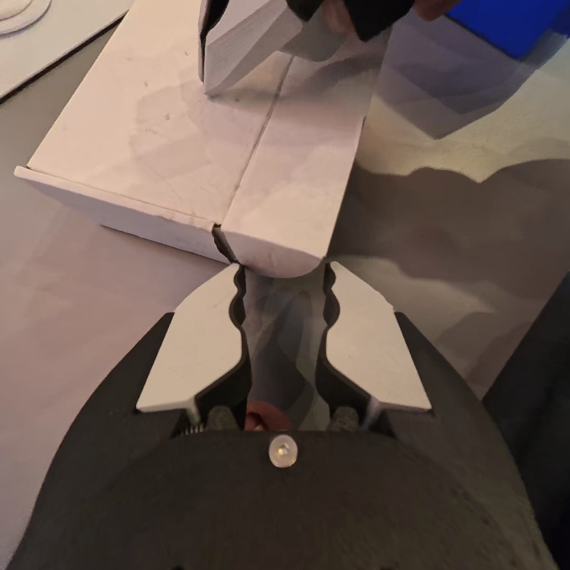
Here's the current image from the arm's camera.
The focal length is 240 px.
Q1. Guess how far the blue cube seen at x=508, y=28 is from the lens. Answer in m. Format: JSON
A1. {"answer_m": 0.202}

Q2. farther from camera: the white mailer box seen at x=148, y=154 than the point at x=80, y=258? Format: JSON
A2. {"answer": false}

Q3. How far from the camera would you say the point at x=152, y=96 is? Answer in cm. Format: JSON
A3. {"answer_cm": 13.1}

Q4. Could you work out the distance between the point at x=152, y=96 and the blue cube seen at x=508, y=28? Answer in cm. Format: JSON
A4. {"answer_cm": 29.5}

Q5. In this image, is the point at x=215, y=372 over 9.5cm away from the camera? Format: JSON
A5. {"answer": false}

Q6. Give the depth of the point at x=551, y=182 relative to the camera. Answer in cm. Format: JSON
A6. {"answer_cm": 18.6}

